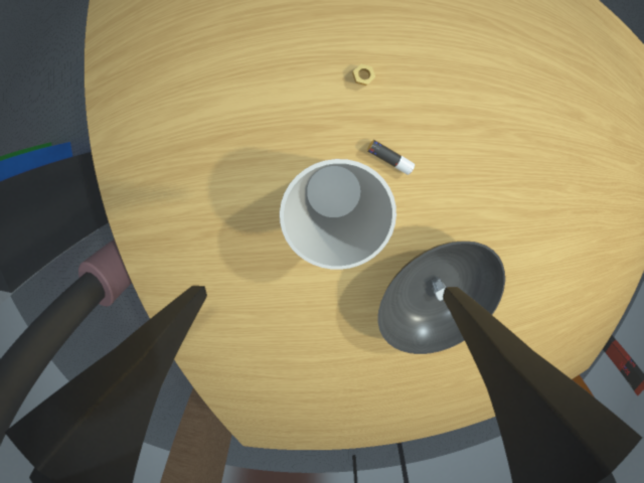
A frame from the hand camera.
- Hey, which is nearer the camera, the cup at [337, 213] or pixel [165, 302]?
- the cup at [337, 213]
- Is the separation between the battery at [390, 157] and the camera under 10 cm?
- no
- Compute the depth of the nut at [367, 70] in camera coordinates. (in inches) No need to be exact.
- ~8 in
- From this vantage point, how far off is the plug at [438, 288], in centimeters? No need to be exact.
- ~30 cm
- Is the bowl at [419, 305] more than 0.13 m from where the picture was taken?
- yes
